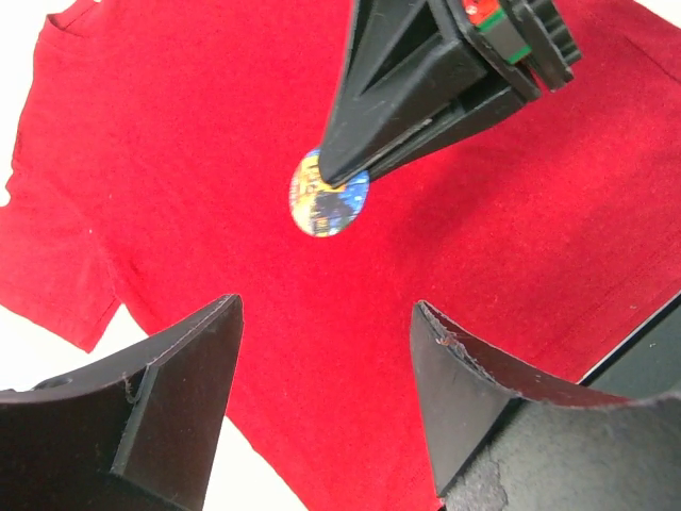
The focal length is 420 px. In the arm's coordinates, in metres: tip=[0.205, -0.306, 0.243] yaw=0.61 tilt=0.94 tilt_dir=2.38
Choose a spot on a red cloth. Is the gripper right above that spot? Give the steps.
Red cloth: pixel (173, 114)
Where the gripper would land: (402, 287)
Gap right in the picture: about -0.233 m
Gap up in the picture: about 0.171 m
Picture right, in the arm's axes = (cos(yaw), sin(yaw)) = (cos(0.61), sin(0.61)) = (0.820, 0.573)
Picture up, in the arm's axes = (-sin(yaw), cos(yaw)) = (-0.573, 0.820)
Move = gap right * picture right + gap up * picture up = -0.233 * (0.820, 0.573) + 0.171 * (-0.573, 0.820) = (-0.289, 0.007) m
Target = tip + move = (0.205, -0.306) + (-0.289, 0.007) = (-0.084, -0.299) m
Length of the move = sqrt((-0.289)^2 + 0.007^2) = 0.289 m
Lined up (within 0.02 m)? 0.289 >= 0.02, so no
